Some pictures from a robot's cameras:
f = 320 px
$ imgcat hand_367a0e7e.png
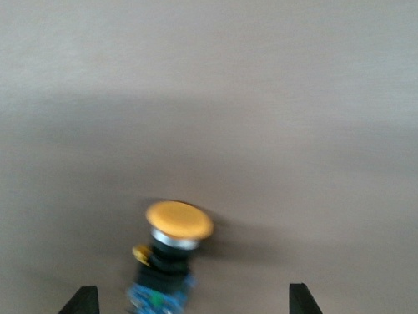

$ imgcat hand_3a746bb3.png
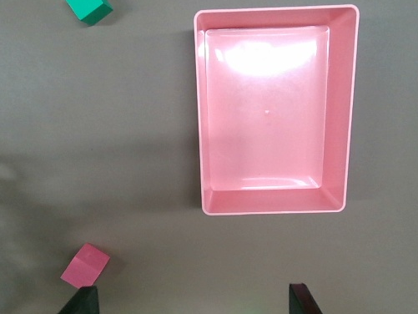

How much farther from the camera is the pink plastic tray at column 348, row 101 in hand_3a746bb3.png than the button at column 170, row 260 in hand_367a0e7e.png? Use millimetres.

304

